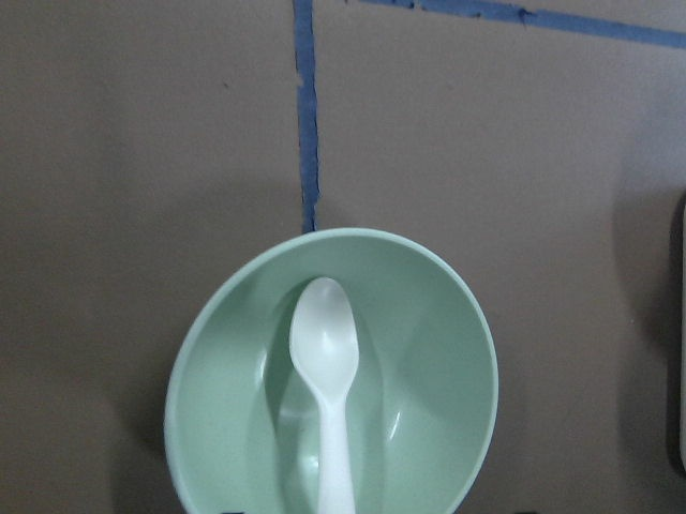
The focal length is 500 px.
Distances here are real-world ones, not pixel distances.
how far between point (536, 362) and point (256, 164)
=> 18.8 centimetres.
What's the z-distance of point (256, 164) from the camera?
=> 22.2 centimetres.
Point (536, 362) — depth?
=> 28.1 centimetres.
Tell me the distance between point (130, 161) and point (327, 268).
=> 9.2 centimetres.
